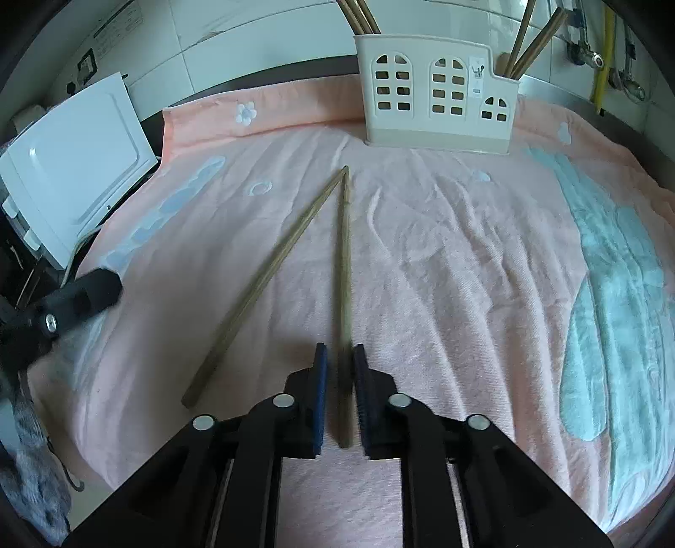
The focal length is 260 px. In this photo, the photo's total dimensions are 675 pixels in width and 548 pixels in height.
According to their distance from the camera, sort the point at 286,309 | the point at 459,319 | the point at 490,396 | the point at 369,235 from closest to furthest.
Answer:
the point at 490,396 → the point at 459,319 → the point at 286,309 → the point at 369,235

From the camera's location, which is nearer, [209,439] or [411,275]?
[209,439]

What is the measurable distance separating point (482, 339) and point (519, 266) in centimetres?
6.8

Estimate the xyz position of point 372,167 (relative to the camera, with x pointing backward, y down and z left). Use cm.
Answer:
(-24.3, -12.2, -3.6)

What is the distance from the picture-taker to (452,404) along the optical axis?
105 millimetres

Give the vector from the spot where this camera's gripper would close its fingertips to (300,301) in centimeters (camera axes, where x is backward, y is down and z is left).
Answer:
(-2.4, -2.8, 2.3)

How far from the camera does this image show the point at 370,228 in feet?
0.61

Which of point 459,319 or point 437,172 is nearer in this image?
point 459,319

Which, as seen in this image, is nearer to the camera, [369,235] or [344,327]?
[344,327]

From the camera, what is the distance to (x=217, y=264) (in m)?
0.18

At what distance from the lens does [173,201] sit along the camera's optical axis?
11.02 inches

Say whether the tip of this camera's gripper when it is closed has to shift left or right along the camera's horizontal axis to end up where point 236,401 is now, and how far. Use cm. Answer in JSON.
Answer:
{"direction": "left", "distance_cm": 5.4}

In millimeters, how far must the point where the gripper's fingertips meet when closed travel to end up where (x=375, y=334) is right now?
23

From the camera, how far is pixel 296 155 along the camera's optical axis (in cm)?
28.4

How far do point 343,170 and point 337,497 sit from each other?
26.0 centimetres

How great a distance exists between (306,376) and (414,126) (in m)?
0.29

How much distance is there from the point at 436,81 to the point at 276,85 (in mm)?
258

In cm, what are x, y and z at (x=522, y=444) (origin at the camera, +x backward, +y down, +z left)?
(-8.2, 7.5, -8.8)

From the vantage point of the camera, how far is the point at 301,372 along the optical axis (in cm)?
10.2

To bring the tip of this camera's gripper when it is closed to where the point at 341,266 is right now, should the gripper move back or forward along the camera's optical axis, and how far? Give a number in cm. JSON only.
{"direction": "forward", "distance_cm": 3.6}

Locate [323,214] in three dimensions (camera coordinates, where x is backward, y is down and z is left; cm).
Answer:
(-20.2, -5.8, 1.0)

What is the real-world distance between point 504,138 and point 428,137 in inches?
4.09

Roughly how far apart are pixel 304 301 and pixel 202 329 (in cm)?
6.9

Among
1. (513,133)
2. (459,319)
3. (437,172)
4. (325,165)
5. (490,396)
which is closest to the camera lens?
(490,396)

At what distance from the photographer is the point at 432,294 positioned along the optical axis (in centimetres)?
14.3

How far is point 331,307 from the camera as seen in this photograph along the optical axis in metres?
0.15

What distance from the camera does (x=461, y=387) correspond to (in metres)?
0.11
